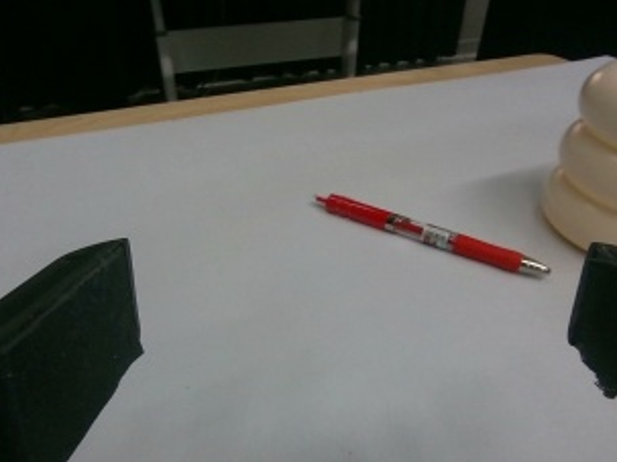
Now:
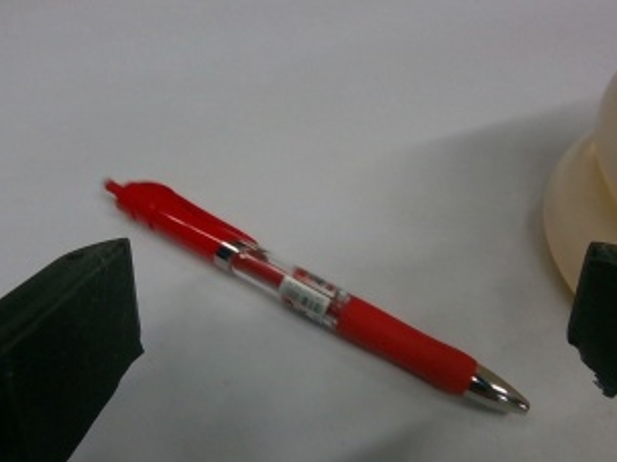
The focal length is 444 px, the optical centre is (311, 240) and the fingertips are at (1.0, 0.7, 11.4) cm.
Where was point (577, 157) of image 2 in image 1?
[552, 176]
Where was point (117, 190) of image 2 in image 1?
[324, 199]
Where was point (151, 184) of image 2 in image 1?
[341, 196]
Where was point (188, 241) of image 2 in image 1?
[370, 218]
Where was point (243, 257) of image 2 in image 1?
[400, 222]
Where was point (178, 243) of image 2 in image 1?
[360, 222]
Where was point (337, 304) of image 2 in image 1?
[451, 237]
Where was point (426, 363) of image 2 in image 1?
[498, 257]
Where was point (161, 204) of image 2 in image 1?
[353, 203]
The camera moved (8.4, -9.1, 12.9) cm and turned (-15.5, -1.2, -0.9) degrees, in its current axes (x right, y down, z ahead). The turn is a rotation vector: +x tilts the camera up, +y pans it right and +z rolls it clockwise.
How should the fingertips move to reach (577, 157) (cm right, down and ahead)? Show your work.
In image 1: (552, 176)
Lens distortion: small
Corrected for the turn = (552, 176) rotated by (15.5, 1.2, 0.9) degrees = (586, 48)
Disparity in y = 48 - 157 = -109 px
Pixels from centre = 48 - 240 = -192 px
Depth = (focal length * move down - pixels from centre * move ahead) / disparity = (444 * (-9.1) - (-192) * 12.9) / (-109) = (-4040.4 - (-2476.8)) / (-109) = -1563.6 / (-109) = 14.3 cm
Right of the camera = (x - centre x) * depth / focal length = (577 - 311) * 14.3 / 444 = 8.6 cm
Down from the camera = (y - centre y) * depth / focal length = (157 - 240) * 14.3 / 444 = -2.7 cm
From the fingertips = (right, down, depth) - fingertips = (8.6, -2.7, 14.3) - (1.0, 0.7, 11.4) = (7.6, -3.4, 2.9) cm
Between the fingers? no
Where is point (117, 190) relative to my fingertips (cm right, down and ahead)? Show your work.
In image 1: (324, 199)
Lens distortion: small
Corrected for the turn = (324, 199) rotated by (15.5, 1.2, 0.9) degrees = (336, 72)
Disparity in x = 336 - 117 = 219 px
Pixels from centre = 336 - 311 = 25 px
Depth = (focal length * move right - pixels from centre * move ahead) / disparity = (444 * 8.4 - 25 * 12.9) / 219 = (3729.6 - 322.5) / 219 = 3407.1 / 219 = 15.6 cm
Right of the camera = (x - centre x) * depth / focal length = (117 - 311) * 15.6 / 444 = -6.8 cm
Down from the camera = (y - centre y) * depth / focal length = (190 - 240) * 15.6 / 444 = -1.8 cm
From the fingertips = (right, down, depth) - fingertips = (-6.8, -1.8, 15.6) - (1.0, 0.7, 11.4) = (-7.8, -2.5, 4.2) cm
Between the fingers? no
